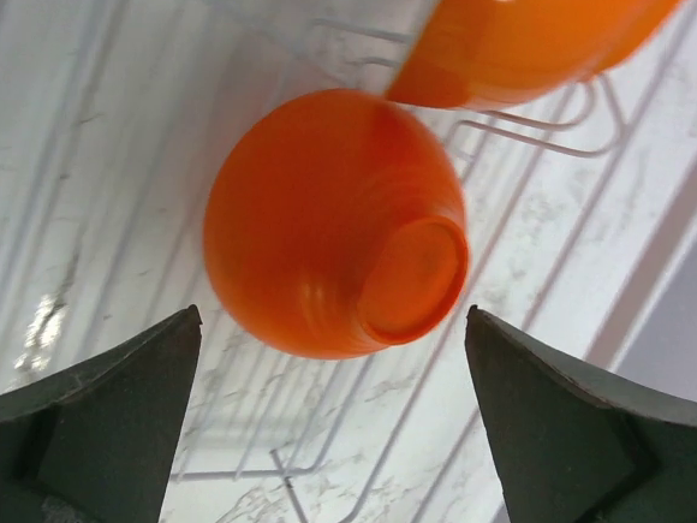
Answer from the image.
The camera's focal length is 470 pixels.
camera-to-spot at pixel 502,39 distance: 11 centimeters
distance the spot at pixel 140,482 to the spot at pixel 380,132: 12 centimeters
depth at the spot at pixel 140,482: 10 centimeters
